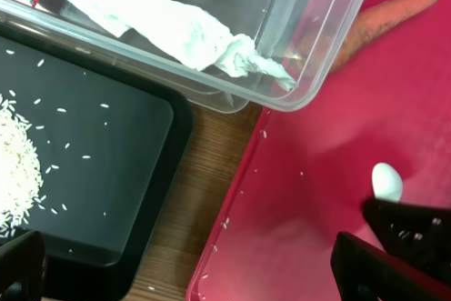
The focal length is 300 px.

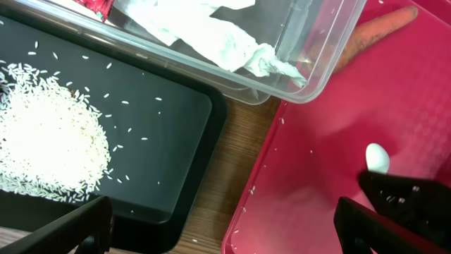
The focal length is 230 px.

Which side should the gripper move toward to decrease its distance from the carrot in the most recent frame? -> Right
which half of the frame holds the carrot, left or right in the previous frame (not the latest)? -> Right
